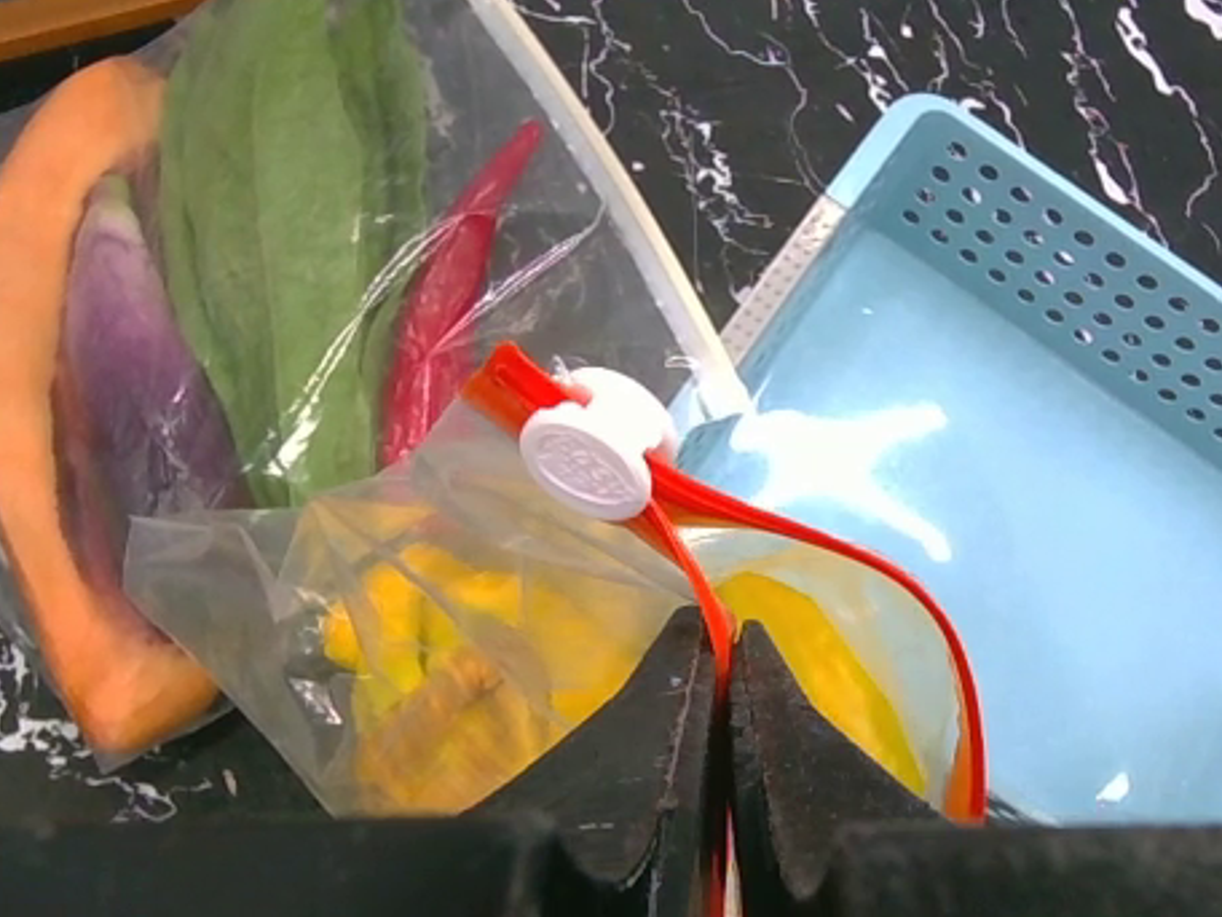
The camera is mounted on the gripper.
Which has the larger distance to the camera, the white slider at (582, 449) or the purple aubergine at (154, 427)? The purple aubergine
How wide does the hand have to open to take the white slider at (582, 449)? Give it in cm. 1.4 centimeters
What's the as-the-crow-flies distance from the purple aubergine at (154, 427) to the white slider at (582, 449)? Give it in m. 0.266 meters
